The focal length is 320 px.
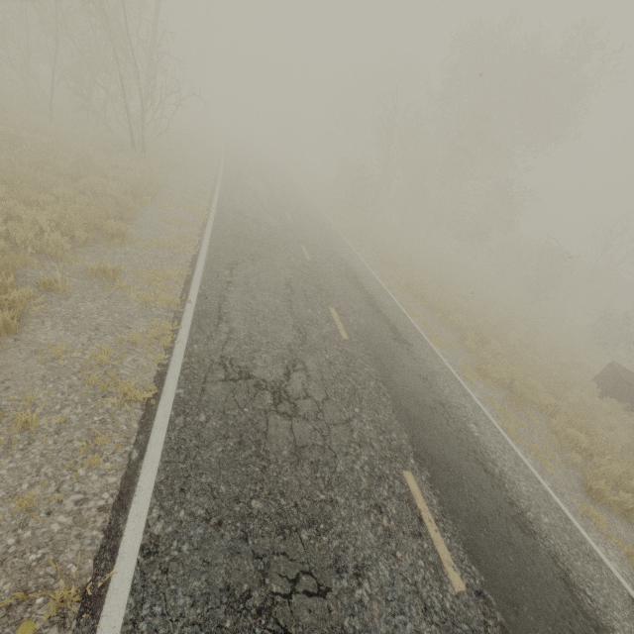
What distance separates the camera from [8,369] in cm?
405

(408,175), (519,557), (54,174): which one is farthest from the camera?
(408,175)

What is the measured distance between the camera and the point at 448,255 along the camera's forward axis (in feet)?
99.2

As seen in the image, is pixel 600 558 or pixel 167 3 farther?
pixel 167 3

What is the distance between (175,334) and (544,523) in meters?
7.13

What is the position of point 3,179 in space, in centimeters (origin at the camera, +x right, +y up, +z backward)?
(-775, 339, -783)

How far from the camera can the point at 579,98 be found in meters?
22.2

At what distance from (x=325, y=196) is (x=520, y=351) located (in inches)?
844

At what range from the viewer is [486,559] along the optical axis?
4250 mm

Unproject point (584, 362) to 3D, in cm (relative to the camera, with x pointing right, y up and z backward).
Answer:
(1428, -240, -1689)

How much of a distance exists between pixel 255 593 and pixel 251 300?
5593mm

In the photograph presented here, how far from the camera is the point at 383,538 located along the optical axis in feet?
12.8

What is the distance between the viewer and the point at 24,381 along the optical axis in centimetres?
399

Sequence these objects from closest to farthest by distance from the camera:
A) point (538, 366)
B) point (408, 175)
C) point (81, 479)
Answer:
1. point (81, 479)
2. point (538, 366)
3. point (408, 175)

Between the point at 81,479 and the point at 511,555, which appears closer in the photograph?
the point at 81,479

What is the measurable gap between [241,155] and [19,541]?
32.9m

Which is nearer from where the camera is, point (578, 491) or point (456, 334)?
point (578, 491)

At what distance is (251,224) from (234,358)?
8.49 metres

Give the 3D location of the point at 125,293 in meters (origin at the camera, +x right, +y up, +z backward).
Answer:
(-3.78, 0.46, -6.26)

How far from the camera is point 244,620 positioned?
9.18ft

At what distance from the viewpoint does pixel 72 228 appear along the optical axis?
7094mm

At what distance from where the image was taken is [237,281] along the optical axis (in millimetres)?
8148

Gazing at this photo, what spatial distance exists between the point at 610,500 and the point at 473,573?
5.40 metres
